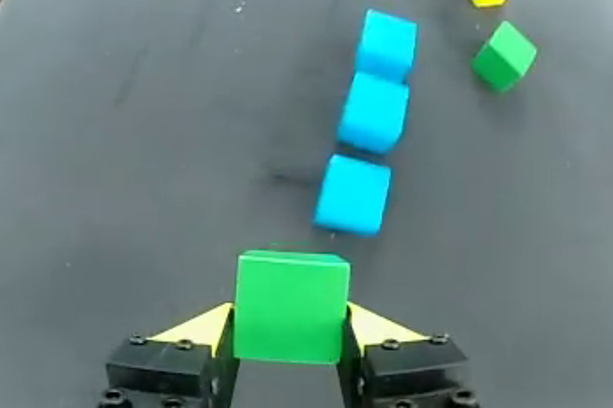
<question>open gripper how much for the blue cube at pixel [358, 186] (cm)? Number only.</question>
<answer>3.1</answer>
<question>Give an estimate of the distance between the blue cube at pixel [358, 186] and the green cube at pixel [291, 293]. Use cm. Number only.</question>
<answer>8.8</answer>
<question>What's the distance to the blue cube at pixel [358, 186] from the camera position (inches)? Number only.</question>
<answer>7.0</answer>
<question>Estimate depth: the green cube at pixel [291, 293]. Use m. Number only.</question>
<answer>0.100</answer>
